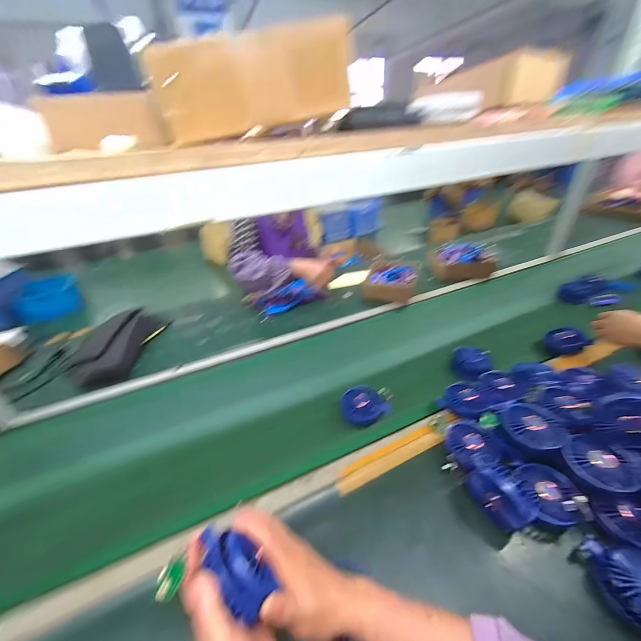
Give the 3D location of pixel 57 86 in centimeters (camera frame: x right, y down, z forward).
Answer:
(-30.3, -27.0, 31.7)

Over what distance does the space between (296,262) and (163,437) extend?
25.80 inches

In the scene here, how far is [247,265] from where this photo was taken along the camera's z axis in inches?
38.18

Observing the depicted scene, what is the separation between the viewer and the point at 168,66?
0.24m

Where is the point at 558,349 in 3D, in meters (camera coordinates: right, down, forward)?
(0.698, 0.084, 0.805)

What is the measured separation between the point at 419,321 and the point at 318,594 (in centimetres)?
121.7

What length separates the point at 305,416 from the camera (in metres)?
0.71

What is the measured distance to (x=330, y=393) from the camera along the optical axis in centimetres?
71.7

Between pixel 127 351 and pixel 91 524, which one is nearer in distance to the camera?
pixel 91 524

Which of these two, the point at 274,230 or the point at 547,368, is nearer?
the point at 547,368

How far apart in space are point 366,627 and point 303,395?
45.4 cm

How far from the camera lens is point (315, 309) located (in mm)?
1058

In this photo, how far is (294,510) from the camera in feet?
1.53

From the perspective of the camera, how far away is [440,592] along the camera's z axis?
16.20 inches

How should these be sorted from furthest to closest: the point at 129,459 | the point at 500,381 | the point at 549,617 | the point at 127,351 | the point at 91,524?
the point at 127,351 > the point at 500,381 > the point at 129,459 > the point at 91,524 > the point at 549,617

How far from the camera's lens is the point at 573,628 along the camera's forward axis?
15.32 inches

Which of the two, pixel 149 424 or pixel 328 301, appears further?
pixel 328 301

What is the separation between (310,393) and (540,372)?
0.52 metres

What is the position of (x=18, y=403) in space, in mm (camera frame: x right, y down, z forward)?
(-766, 211, 696)

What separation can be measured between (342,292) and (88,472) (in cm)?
84.3

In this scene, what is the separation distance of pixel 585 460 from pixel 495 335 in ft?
2.34

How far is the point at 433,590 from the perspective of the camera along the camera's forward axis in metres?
0.41

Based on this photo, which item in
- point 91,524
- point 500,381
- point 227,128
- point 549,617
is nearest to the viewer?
point 227,128
